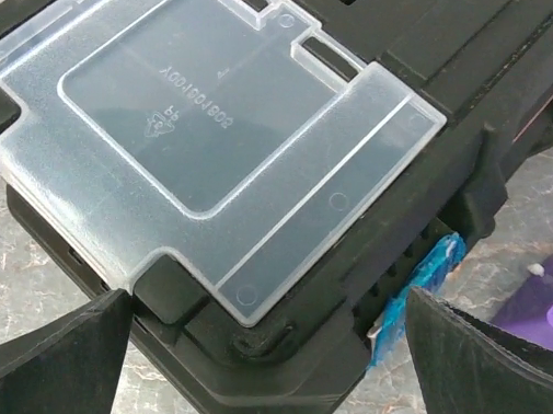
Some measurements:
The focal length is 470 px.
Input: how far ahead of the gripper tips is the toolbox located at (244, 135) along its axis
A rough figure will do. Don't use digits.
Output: Fifty-one millimetres.
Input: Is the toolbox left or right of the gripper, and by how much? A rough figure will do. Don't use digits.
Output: Left by eight millimetres.
